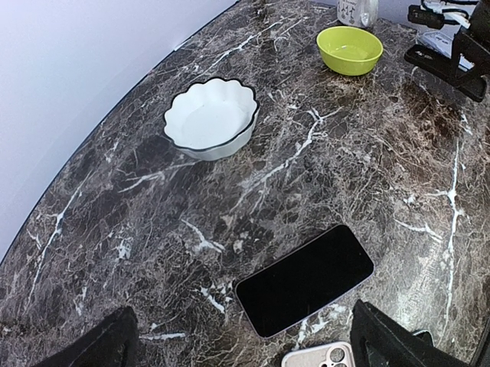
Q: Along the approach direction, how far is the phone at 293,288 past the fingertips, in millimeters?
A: 131 millimeters.
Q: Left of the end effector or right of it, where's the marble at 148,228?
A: Should be left.
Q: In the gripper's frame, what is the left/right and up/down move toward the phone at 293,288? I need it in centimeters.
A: Shift 5.5 centimeters right and 11.9 centimeters down.
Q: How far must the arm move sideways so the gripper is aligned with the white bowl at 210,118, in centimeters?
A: I'd say 4.8 centimeters left.
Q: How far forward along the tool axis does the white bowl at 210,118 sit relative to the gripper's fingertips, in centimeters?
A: About 33.8 centimeters.
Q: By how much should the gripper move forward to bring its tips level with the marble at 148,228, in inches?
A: Something like 8.7 inches.
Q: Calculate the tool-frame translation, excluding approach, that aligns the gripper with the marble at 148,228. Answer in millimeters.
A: You'd move 124 millimeters left and 104 millimeters down.
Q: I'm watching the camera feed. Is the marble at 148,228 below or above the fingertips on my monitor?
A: In the photo, the marble at 148,228 is above the fingertips.
